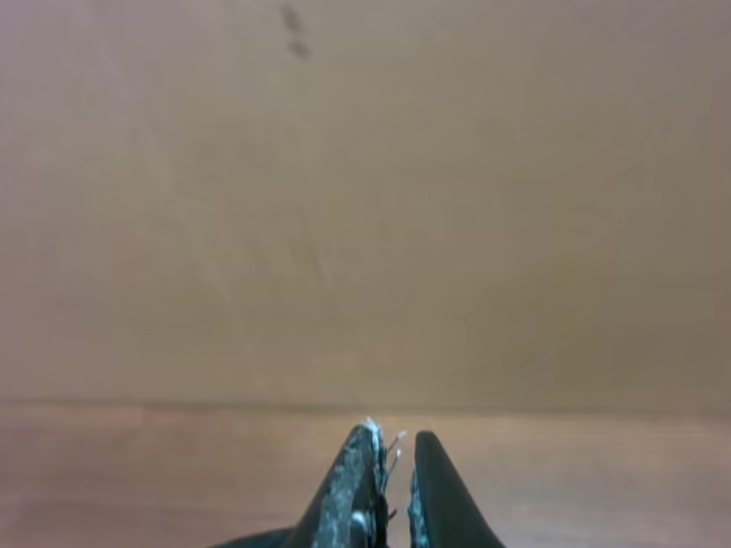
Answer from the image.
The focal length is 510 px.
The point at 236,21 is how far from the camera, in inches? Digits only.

17.5

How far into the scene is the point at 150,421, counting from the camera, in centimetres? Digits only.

85.1

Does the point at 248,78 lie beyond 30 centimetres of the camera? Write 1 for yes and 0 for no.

1

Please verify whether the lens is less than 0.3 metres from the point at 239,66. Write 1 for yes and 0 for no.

0

